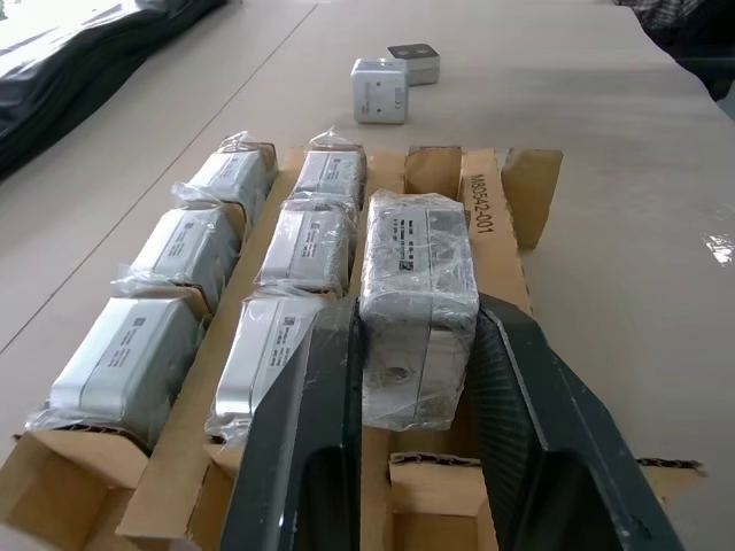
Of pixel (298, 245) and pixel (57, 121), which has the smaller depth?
pixel (298, 245)
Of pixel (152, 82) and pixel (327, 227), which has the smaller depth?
pixel (327, 227)
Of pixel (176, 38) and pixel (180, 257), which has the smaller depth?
pixel (180, 257)
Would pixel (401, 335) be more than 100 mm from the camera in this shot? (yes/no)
no
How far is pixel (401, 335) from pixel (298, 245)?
about 75 mm
